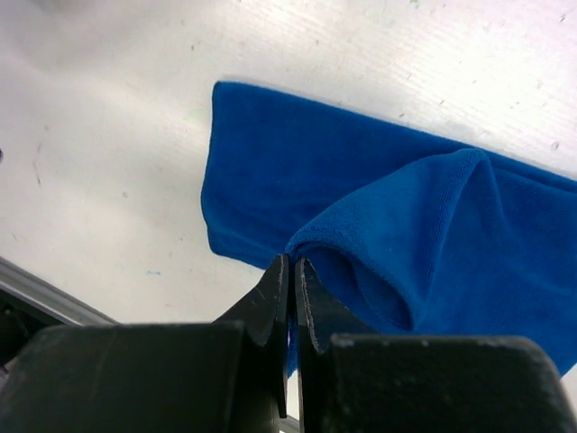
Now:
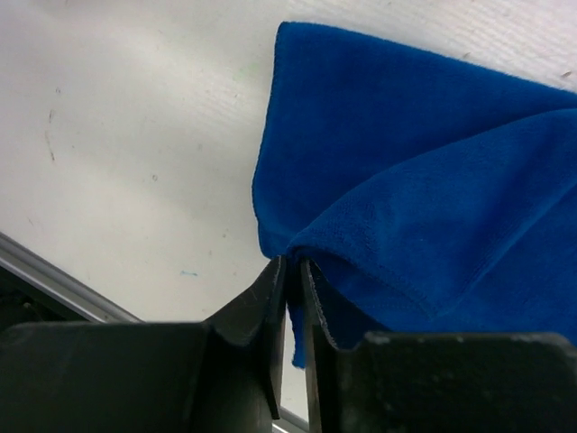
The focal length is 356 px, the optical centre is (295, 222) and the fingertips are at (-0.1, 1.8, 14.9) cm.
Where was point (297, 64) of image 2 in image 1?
[228, 110]
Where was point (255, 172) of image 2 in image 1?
[203, 187]
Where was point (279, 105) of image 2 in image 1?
[218, 138]
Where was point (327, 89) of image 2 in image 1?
[250, 126]
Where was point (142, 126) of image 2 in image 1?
[115, 155]
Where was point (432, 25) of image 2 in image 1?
[315, 83]
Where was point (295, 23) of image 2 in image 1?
[225, 83]
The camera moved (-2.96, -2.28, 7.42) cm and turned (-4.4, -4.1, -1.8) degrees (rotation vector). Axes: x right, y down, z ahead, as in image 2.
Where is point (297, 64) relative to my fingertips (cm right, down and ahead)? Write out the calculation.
In image 1: (228, 110)
Lens distortion: small
Corrected for the turn = (228, 110) rotated by (4.4, 4.1, 1.8) degrees = (257, 79)
Parallax in x = 257 - 297 = -40 px
Pixels from centre = 257 - 295 = -38 px
Depth = (focal length * move right - pixels from centre * move ahead) / parallax = (356 * (-2.96) - (-38) * 7.42) / (-40) = (-1053.76 - (-281.96)) / (-40) = -771.8 / (-40) = 19.3 cm
Right of the camera = (x - centre x) * depth / focal length = (297 - 295) * 19.3 / 356 = 0.1 cm
Down from the camera = (y - centre y) * depth / focal length = (64 - 222) * 19.3 / 356 = -8.6 cm
From the fingertips = (right, down, depth) - fingertips = (0.1, -8.6, 19.3) - (-0.1, 1.8, 14.9) = (0.2, -10.4, 4.4) cm
Between the fingers? no
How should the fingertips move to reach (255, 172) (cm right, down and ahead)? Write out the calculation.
In image 1: (203, 187)
Lens distortion: small
Corrected for the turn = (203, 187) rotated by (4.4, 4.1, 1.8) degrees = (230, 157)
Parallax in x = 230 - 255 = -25 px
Pixels from centre = 230 - 295 = -65 px
Depth = (focal length * move right - pixels from centre * move ahead) / parallax = (356 * (-2.96) - (-65) * 7.42) / (-25) = (-1053.76 - (-482.3)) / (-25) = -571.46 / (-25) = 22.9 cm
Right of the camera = (x - centre x) * depth / focal length = (255 - 295) * 22.9 / 356 = -2.6 cm
Down from the camera = (y - centre y) * depth / focal length = (172 - 222) * 22.9 / 356 = -3.2 cm
From the fingertips = (right, down, depth) - fingertips = (-2.6, -3.2, 22.9) - (-0.1, 1.8, 14.9) = (-2.5, -5.0, 8.0) cm
Between the fingers? no
